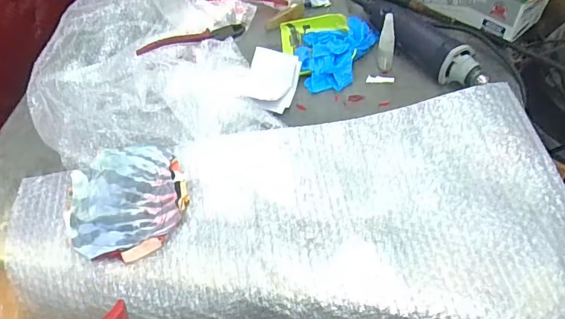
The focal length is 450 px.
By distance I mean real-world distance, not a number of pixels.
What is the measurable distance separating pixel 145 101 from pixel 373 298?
420 mm

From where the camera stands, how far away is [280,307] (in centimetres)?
50.3

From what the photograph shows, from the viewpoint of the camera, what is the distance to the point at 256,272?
0.523m

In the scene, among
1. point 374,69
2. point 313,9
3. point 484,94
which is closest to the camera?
point 484,94

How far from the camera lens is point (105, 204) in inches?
22.80

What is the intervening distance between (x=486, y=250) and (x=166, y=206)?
387 mm

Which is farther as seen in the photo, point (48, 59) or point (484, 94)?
point (48, 59)

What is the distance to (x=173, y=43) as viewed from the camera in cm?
74.1

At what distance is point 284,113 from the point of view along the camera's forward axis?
675 millimetres

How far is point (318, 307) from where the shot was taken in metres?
0.499

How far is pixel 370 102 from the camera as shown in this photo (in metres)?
0.681

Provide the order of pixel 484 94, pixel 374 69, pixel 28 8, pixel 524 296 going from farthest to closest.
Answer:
pixel 28 8
pixel 374 69
pixel 484 94
pixel 524 296

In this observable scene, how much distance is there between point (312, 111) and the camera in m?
0.679

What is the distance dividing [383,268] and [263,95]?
0.975 feet

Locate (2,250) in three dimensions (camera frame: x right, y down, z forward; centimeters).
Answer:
(-34.9, 11.3, 56.6)

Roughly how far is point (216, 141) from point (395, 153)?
0.801ft

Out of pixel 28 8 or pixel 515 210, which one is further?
pixel 28 8

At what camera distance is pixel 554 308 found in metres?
0.476

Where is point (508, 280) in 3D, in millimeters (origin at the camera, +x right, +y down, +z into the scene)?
(248, 133, 496)

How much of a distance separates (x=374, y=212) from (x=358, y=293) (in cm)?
10.7

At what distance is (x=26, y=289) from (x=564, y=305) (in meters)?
0.615

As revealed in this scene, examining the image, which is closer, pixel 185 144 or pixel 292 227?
pixel 292 227

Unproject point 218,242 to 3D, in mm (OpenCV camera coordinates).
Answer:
(-77, 100, 548)
